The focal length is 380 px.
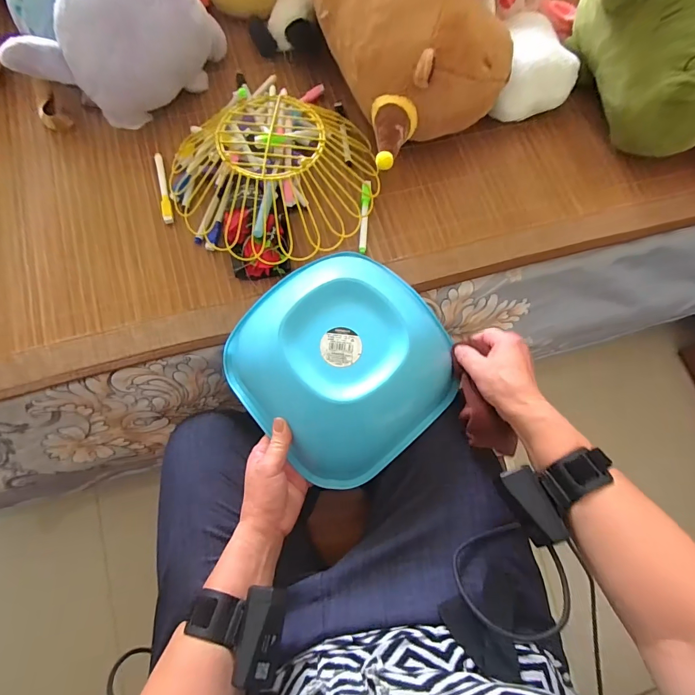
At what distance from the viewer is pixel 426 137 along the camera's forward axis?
550 millimetres

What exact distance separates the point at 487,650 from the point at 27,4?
931 mm

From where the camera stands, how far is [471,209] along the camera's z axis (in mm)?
583

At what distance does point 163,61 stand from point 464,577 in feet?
2.41

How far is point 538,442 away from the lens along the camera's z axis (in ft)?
1.21

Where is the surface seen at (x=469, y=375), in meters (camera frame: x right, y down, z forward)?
(0.139, 0.033, 0.441)

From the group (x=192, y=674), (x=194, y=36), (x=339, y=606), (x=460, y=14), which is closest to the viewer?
(x=192, y=674)

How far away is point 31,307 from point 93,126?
0.30 m

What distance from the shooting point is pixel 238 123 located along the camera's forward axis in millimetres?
523

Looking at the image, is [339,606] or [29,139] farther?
[29,139]

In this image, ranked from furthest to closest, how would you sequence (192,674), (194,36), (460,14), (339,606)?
(194,36) > (460,14) > (339,606) > (192,674)

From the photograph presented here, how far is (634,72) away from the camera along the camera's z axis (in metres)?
0.54

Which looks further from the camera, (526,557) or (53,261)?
(53,261)

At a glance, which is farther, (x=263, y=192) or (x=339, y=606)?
(x=263, y=192)

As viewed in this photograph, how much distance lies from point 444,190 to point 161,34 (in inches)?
16.81

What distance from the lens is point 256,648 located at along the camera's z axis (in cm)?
28.7

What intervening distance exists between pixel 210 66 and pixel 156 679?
0.79 metres

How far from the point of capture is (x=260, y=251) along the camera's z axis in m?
0.50

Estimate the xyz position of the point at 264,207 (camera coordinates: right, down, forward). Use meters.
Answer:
(-0.106, -0.174, 0.492)

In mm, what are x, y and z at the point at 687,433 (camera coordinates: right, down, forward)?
(938, 241, 1069)

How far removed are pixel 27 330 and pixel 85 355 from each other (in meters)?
0.09

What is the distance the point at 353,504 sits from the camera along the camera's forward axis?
0.52 meters

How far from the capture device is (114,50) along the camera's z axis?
49.1 cm
